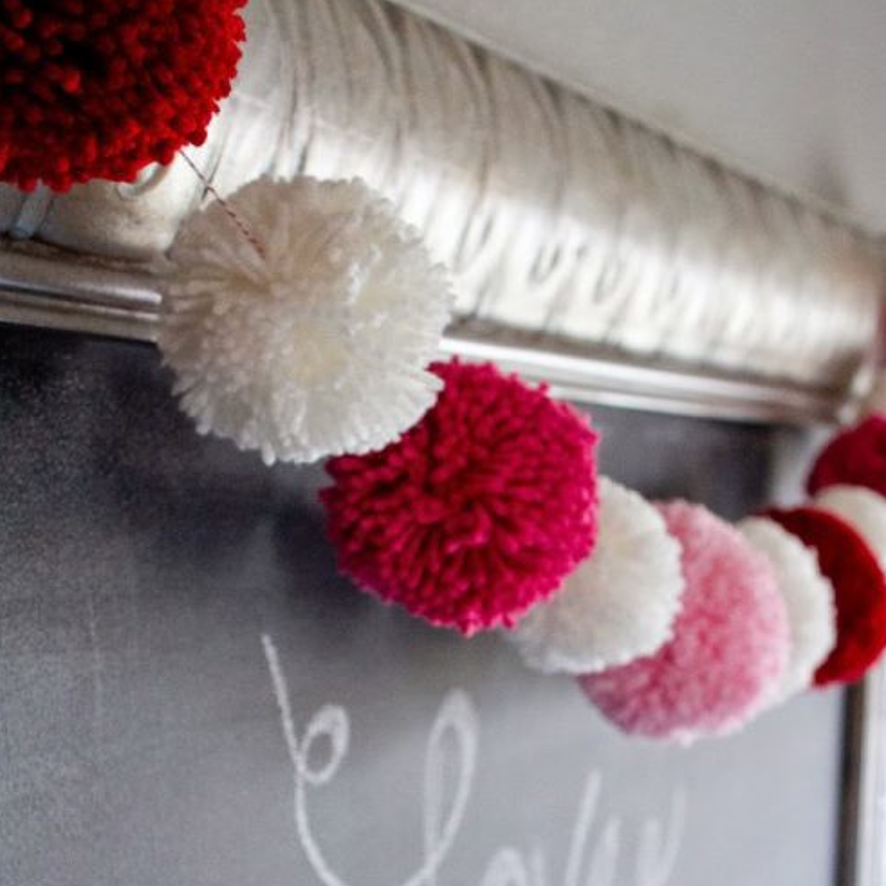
**Question:** how wide is the cream pom pom at (304,320), more than 10 cm?
**Answer:** no

**Question:** Confirm or deny: the dark red pom pom at (471,502) is wider than 17 cm.
**Answer:** no

**Question:** Give me the longest visible dimension of the light pink pom pom at (706,641).
**Answer:** roughly 6.3 cm

